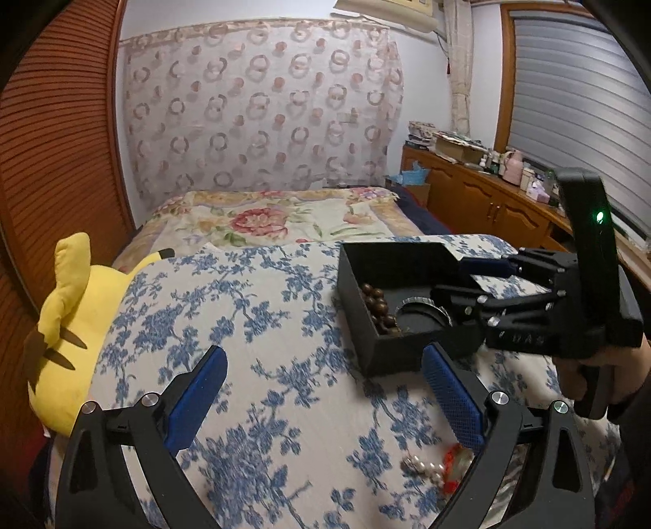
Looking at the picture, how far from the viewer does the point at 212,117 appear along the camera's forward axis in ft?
4.871

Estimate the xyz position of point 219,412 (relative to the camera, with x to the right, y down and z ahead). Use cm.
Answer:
(-8.3, 10.6, 16.3)

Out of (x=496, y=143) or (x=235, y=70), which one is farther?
(x=496, y=143)

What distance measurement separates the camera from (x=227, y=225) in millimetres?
1012

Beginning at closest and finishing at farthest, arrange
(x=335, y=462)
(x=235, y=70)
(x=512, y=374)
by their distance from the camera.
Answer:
(x=335, y=462)
(x=512, y=374)
(x=235, y=70)

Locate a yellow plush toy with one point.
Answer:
(69, 330)

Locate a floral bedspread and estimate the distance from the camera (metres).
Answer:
(265, 220), 1.072 metres

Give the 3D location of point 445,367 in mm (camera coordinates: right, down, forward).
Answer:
(49, 37, 90)

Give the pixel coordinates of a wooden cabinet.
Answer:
(488, 204)

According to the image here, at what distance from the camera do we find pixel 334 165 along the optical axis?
2.005 meters

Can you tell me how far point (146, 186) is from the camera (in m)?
1.608

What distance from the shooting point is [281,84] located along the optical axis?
1.480 m

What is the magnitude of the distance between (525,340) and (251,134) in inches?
80.90

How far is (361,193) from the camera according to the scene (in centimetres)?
137.2

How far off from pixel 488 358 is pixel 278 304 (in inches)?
9.23

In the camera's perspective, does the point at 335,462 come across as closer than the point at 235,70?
Yes

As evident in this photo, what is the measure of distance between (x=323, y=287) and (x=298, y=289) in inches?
1.19

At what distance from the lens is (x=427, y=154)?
1.766 metres

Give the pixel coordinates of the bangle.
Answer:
(423, 311)

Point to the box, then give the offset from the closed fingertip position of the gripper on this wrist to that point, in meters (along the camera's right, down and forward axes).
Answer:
(391, 350), offset (0.049, 0.019, 0.044)

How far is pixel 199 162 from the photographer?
5.453 ft

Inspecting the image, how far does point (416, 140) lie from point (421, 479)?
2369mm

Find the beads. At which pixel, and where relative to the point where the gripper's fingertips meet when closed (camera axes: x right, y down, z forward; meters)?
(376,303), offset (0.051, -0.009, 0.108)
